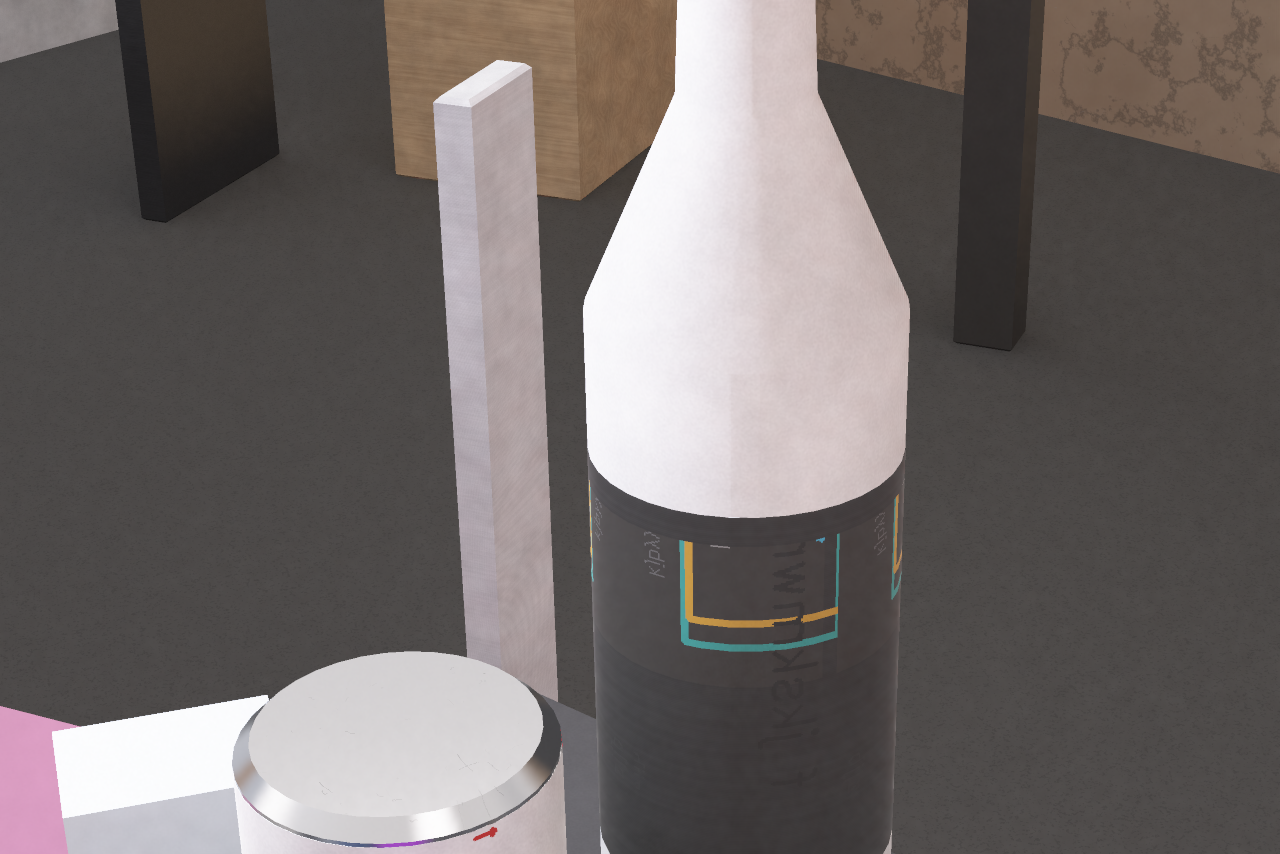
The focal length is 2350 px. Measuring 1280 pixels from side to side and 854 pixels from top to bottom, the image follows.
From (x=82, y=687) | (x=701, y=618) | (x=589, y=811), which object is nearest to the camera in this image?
(x=701, y=618)

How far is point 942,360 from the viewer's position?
2.982 m

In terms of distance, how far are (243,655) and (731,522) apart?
1.913 metres

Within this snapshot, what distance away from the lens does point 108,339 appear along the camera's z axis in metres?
3.091

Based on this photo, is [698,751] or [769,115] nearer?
[769,115]

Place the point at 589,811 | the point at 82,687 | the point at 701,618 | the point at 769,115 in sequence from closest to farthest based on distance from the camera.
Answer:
the point at 769,115 < the point at 701,618 < the point at 589,811 < the point at 82,687

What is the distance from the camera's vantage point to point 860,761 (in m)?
0.572

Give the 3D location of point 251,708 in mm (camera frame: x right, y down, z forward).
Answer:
(-104, 75, 627)

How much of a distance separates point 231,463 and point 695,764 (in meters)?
2.258

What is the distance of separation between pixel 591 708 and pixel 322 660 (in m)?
0.290

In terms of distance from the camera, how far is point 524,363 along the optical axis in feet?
6.021

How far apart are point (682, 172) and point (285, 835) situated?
0.167 metres

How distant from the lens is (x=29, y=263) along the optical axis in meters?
3.332

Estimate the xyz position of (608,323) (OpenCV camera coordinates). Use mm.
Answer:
(-7, -23, 529)

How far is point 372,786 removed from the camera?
507 mm

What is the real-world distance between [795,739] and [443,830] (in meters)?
0.099

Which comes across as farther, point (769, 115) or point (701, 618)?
point (701, 618)

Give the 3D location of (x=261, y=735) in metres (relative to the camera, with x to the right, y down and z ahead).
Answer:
(-0.085, 0.069, 0.526)

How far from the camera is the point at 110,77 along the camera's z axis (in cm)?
408.8

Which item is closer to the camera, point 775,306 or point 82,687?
point 775,306

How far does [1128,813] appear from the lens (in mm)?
2114

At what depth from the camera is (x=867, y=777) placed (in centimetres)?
57.6

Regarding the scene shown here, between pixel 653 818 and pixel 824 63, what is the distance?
3.594 meters
